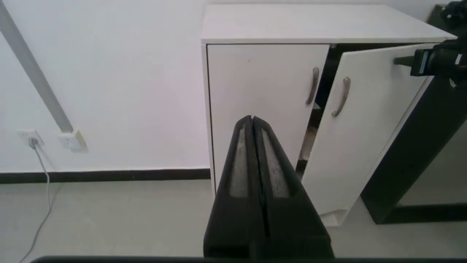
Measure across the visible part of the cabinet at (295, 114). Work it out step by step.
Actual size ≈ 45.0 cm
Endpoints: (206, 114), (408, 114)
Apparent size = 408 - 206 = 202 px
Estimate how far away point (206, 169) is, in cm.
97.3
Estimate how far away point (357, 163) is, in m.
0.629
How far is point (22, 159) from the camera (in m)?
0.904
